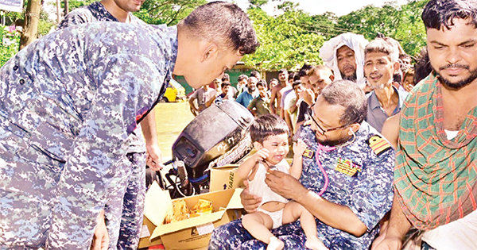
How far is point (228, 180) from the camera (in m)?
3.592
